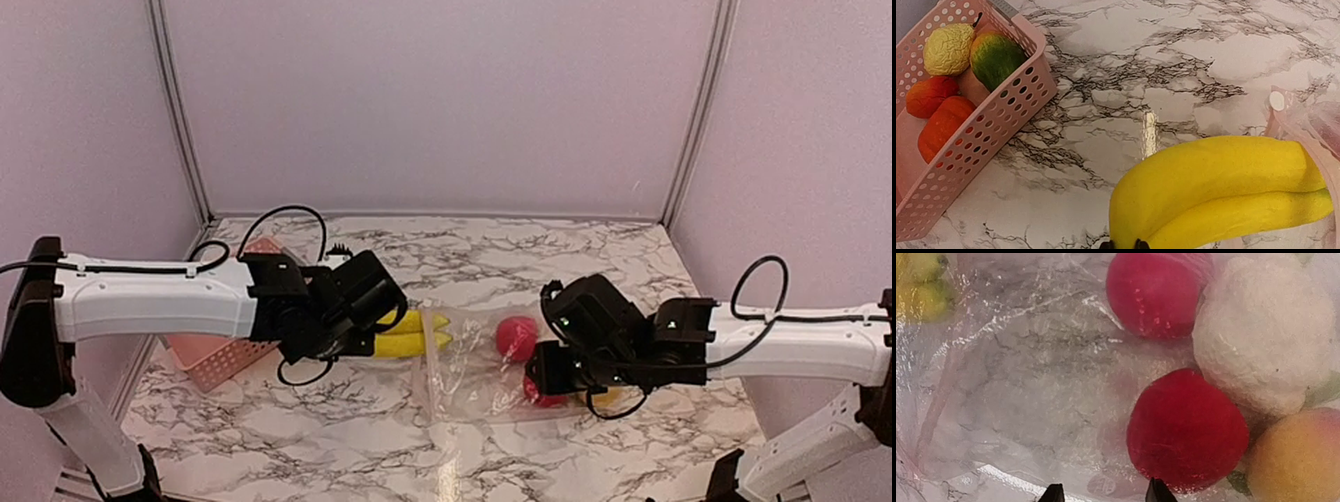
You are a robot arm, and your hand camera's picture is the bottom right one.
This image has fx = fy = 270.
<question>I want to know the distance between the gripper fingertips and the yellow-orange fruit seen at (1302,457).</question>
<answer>I'd put it at 11.2cm.</answer>
